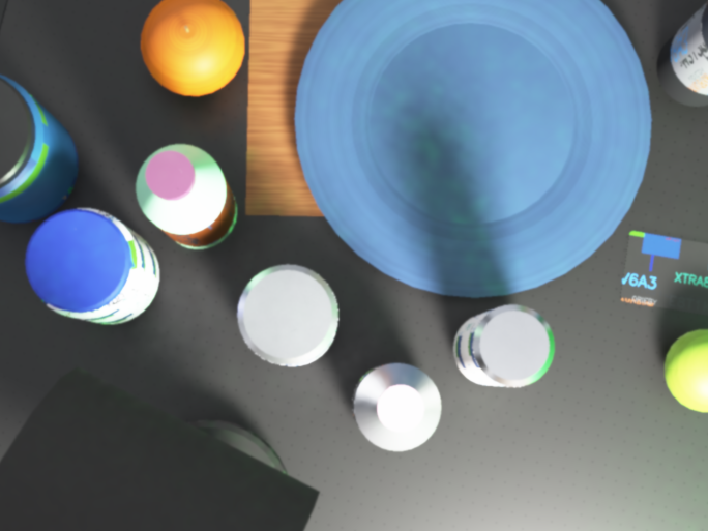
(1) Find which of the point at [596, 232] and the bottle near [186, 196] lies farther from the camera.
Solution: the point at [596, 232]
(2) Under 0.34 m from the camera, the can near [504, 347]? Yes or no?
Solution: no
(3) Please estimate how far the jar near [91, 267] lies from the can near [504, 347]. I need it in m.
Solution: about 0.272 m
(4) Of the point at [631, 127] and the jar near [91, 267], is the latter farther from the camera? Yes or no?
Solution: no
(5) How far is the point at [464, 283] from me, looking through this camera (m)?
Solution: about 0.930 m
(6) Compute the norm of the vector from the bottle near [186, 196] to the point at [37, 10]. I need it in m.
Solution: about 0.270 m
